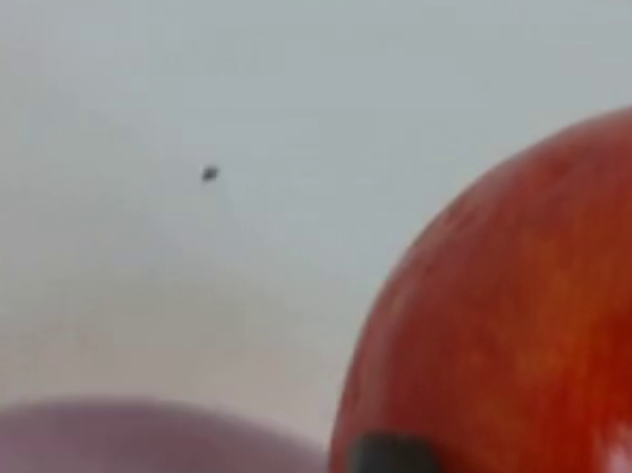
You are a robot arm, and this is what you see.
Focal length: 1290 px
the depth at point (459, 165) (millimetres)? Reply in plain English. The distance from the camera to point (459, 165) is 264 mm.
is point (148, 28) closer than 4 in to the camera No.
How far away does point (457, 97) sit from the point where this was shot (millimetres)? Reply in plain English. Point (457, 97) is at a depth of 266 mm.
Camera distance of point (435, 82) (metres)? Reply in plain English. The camera is separated from point (435, 82) by 0.267 m.
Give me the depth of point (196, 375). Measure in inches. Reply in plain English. Relative to the camera, point (196, 375) sits at a depth of 10.4 in.
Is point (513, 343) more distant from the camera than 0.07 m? Yes.
